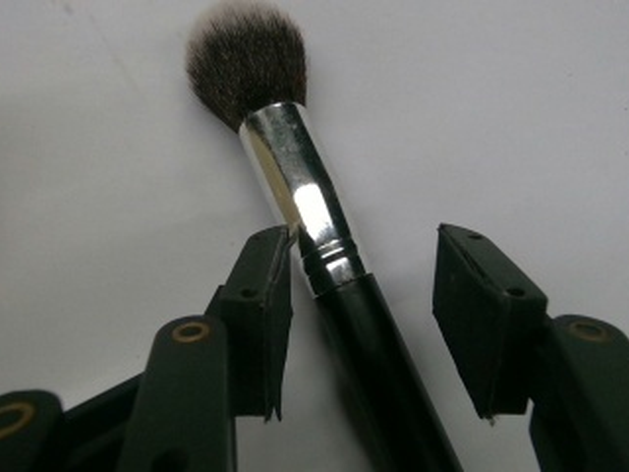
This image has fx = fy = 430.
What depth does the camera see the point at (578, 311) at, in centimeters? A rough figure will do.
Around 12 centimeters.
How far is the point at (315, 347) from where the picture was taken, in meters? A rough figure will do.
Around 0.12 meters.
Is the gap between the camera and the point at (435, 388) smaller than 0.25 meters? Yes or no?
Yes.
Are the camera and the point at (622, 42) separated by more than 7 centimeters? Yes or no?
Yes.
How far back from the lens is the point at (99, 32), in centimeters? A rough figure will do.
Around 14 centimeters.
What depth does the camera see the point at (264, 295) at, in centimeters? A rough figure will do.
Around 7 centimeters.
